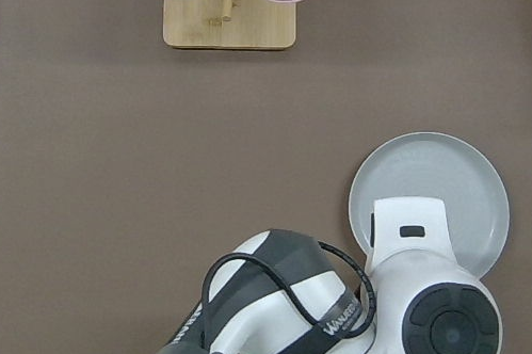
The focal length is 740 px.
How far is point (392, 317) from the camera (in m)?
0.510
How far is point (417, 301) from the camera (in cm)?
50.1
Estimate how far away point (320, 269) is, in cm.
55.5
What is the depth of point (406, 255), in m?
0.619
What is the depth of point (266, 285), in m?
0.530
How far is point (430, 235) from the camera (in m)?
0.645
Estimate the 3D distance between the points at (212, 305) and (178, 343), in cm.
3.7
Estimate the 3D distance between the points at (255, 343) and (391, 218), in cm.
18.3
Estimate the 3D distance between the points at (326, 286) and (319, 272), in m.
0.011
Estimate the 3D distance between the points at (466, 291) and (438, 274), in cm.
2.2
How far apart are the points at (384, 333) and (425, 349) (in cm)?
3.7
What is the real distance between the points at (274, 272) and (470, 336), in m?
0.141
